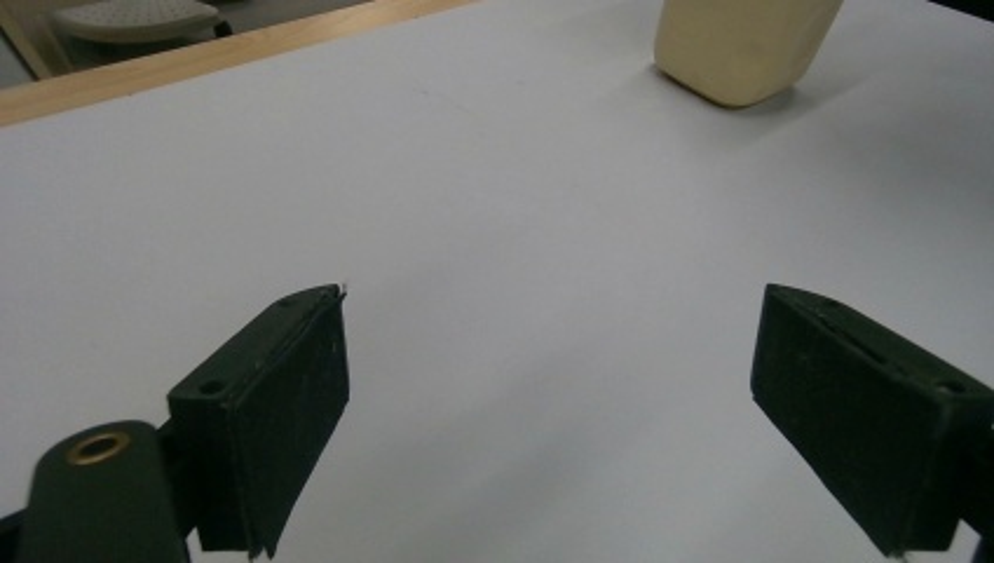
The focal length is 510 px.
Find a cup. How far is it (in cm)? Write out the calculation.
Position in the image: (741, 43)
Edge pixels: (655, 53), (817, 53)
Apparent span = 817 - 655 = 162 px
Physical span: about 9.4 cm
Depth = focal length * physical span / apparent span = 510 * 9.4 / 162 = 29.6 cm
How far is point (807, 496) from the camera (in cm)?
16.6
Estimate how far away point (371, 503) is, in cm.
16.1
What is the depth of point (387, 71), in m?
0.336
